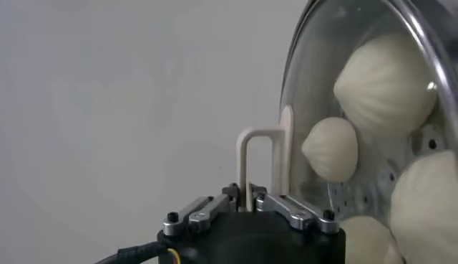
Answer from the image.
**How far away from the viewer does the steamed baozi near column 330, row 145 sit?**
265 mm, roughly.

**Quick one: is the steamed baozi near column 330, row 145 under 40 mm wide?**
No

